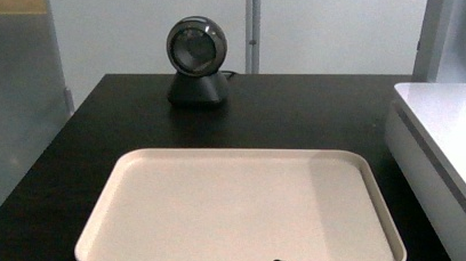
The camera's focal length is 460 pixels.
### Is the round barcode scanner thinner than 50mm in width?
no

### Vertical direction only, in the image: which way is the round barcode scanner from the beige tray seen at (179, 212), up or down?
up

